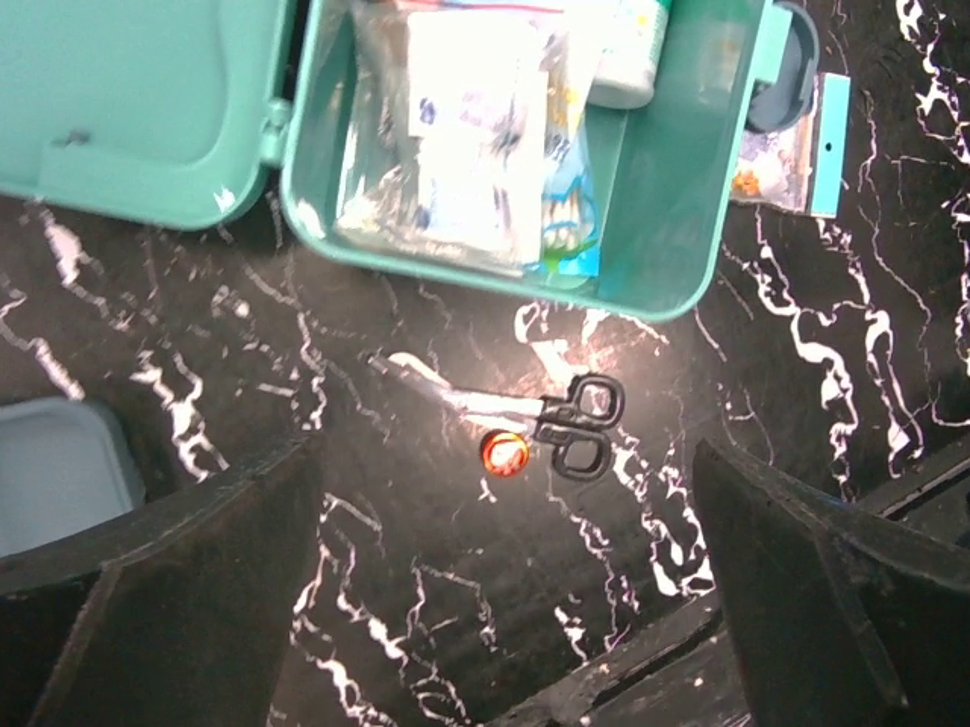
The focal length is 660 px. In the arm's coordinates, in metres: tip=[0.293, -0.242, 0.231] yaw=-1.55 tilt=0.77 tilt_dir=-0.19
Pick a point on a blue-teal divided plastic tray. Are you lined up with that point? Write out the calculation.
Blue-teal divided plastic tray: pixel (8, 476)
Going straight down, the gripper lands at: (433, 353)
Offset right in the picture ≈ -0.213 m
Offset up in the picture ≈ -0.057 m
Picture right, in the arm's axes = (cos(yaw), sin(yaw)) = (cos(-1.55), sin(-1.55)) = (0.021, -1.000)
Picture up, in the arm's axes = (-sin(yaw), cos(yaw)) = (1.000, 0.021)
Move = offset right × picture right + offset up × picture up = -0.213 × (0.021, -1.000) + (-0.057) × (1.000, 0.021) = (-0.061, 0.212) m
Goal = tip + move = (0.293, -0.242) + (-0.061, 0.212) = (0.232, -0.030) m
Length of the move = √((-0.061)² + 0.212²) = 0.221 m
Lined up (within 0.02 m)? 0.221 ≥ 0.02, so no
